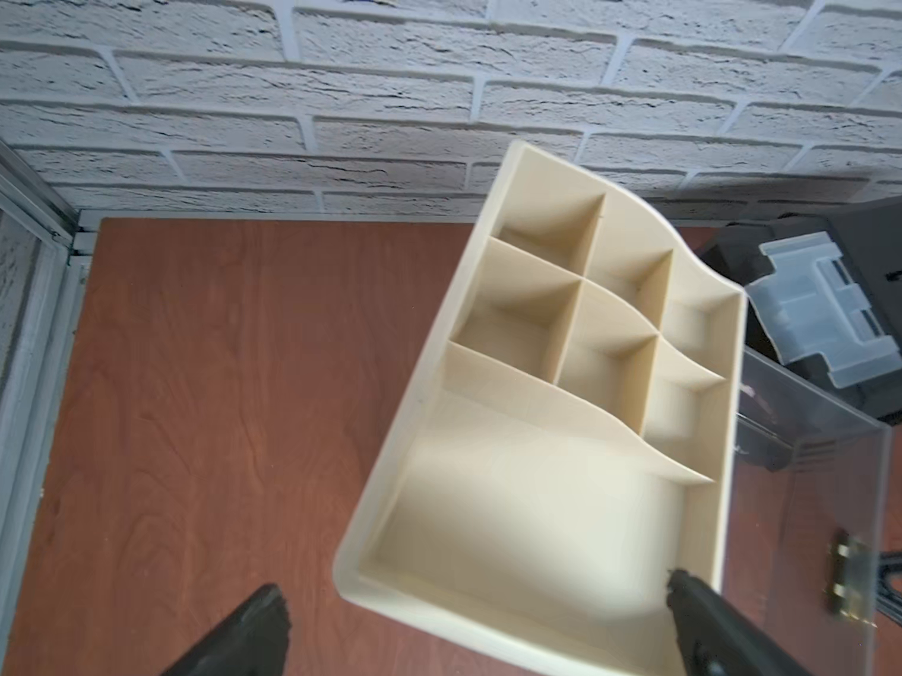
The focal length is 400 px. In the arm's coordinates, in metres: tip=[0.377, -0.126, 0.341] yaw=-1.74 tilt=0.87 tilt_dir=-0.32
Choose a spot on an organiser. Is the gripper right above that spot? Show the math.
Organiser: pixel (549, 483)
Where the gripper would land: (428, 554)
Offset right in the image ≈ 0.048 m
Offset up in the image ≈ 0.036 m
Image right, in the arm's axes = (cos(yaw), sin(yaw)) = (cos(-1.74), sin(-1.74)) = (-0.168, -0.986)
Image up, in the arm's axes = (-sin(yaw), cos(yaw)) = (0.986, -0.168)
Move = offset right × image right + offset up × image up = 0.048 × (-0.168, -0.986) + 0.036 × (0.986, -0.168) = (0.027, -0.053) m
Target = tip + move = (0.377, -0.126) + (0.027, -0.053) = (0.404, -0.179) m
Distance to move = √(0.027² + (-0.053)²) = 0.059 m
Lined up (within 0.02 m)? 0.059 ≥ 0.02, so no
